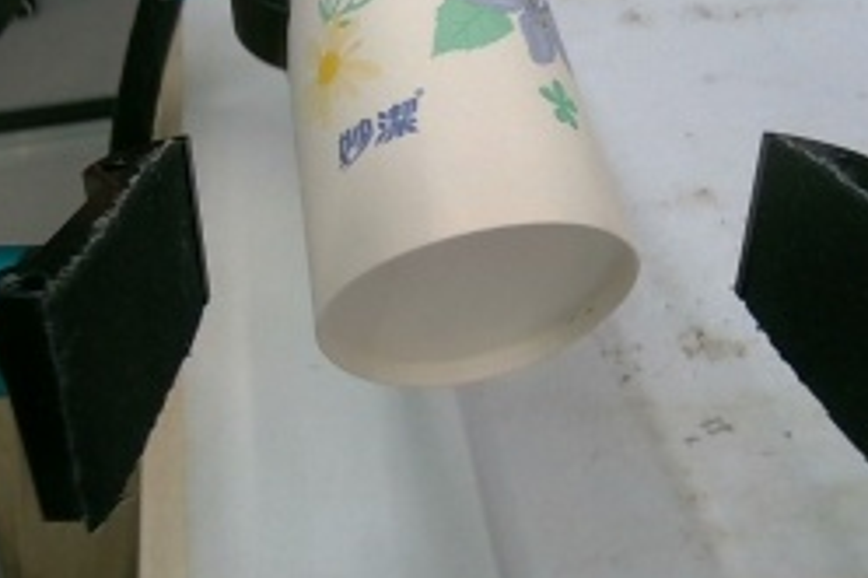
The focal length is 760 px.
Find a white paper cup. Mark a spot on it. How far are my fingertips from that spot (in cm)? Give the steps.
Where the fingertips would meet: pixel (472, 267), depth: about 11.2 cm
White paper cup: pixel (467, 232), depth: about 10.4 cm
Ahead = object depth - fingertip depth = 10.4 - 11.2 = -0.8 cm
Right of the fingertips: about -0.1 cm
Down from the fingertips: about -0.5 cm
Total distance = sqrt(ahead^2 + right^2 + down^2) = sqrt((-0.8)^2 + (-0.1)^2 + (-0.5)^2) = 0.9 cm
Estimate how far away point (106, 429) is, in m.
0.08
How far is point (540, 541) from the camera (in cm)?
21.1
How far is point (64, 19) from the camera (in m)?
1.76
